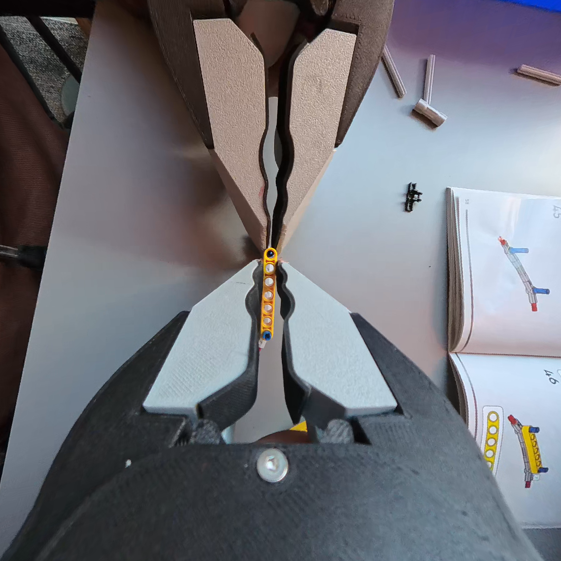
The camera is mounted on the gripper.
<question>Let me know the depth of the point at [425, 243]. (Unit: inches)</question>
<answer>8 in</answer>
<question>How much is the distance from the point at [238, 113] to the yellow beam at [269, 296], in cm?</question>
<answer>9 cm</answer>
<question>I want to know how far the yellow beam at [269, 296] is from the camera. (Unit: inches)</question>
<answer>6 in</answer>
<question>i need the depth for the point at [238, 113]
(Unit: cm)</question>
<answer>11 cm</answer>
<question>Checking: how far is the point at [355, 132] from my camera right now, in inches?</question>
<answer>8 in</answer>
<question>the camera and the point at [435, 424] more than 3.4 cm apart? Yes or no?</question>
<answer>yes</answer>
